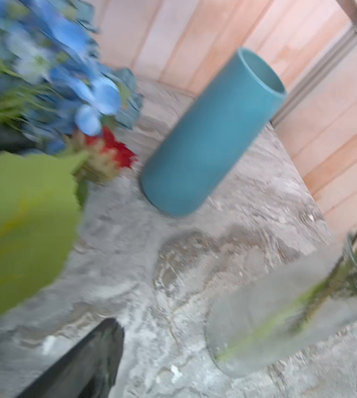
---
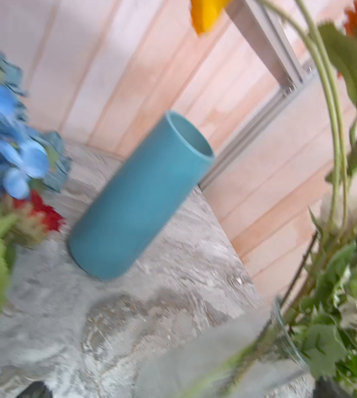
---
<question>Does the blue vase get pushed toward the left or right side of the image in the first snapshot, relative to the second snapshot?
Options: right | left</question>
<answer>right</answer>
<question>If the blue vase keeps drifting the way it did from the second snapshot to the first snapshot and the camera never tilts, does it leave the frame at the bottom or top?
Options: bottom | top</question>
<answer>top</answer>
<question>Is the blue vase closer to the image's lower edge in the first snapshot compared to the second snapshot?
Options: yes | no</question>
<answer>no</answer>
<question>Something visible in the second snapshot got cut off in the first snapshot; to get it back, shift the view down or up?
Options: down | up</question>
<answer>up</answer>
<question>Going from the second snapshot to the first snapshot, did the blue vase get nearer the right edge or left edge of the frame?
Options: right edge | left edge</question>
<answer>right edge</answer>
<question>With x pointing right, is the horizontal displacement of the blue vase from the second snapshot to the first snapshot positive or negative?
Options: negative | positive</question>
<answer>positive</answer>
